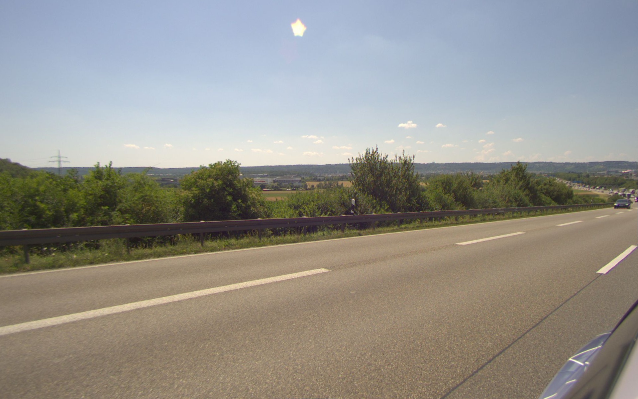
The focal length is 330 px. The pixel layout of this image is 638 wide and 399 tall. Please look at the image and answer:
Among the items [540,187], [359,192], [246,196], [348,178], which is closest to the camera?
[246,196]

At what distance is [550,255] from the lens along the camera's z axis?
336 inches

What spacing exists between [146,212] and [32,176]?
10.8 ft

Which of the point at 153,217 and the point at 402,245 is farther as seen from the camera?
the point at 153,217

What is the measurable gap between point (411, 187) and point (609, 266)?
56.5ft

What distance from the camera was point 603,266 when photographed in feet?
23.2

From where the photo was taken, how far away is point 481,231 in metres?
14.5

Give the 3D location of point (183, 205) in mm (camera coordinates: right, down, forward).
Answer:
(-5232, 366, 13115)

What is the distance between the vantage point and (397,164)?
2409 cm

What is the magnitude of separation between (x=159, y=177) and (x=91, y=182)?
243 centimetres

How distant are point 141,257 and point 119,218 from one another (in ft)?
13.1

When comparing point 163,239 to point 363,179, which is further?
point 363,179

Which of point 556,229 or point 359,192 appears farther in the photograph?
point 359,192

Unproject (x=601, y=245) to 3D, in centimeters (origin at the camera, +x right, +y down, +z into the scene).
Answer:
(897, 149, 1032)

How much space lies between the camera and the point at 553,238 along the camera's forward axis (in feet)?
39.5

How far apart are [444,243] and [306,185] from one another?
30.8ft

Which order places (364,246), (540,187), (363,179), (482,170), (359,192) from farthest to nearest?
(540,187), (482,170), (363,179), (359,192), (364,246)

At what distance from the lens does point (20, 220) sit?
9.76 meters

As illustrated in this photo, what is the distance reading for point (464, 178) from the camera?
29.7 meters

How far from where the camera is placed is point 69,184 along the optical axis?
11.2 meters

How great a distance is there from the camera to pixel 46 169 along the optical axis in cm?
1093

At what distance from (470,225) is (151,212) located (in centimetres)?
1540

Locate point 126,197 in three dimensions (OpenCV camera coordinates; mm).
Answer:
(-6897, 46, 12060)
